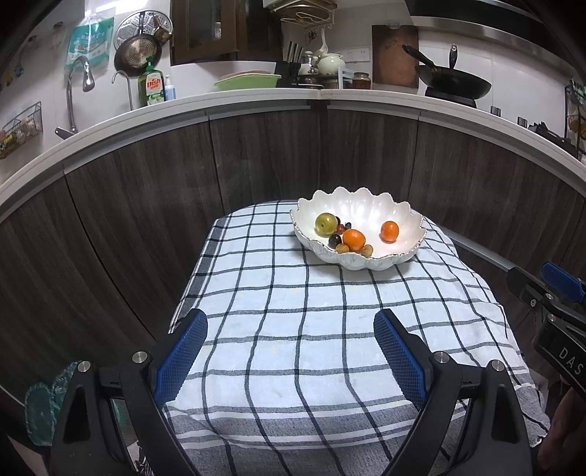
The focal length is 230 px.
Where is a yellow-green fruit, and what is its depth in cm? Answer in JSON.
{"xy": [326, 223], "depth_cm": 47.0}
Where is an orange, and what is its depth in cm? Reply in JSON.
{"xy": [352, 238], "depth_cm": 42.4}
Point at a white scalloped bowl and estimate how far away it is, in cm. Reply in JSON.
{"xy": [367, 210], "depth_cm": 53.8}
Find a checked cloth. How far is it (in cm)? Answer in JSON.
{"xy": [289, 387], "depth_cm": 23.8}
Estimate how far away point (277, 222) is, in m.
0.563
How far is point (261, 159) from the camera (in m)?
0.674
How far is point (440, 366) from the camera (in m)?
0.060
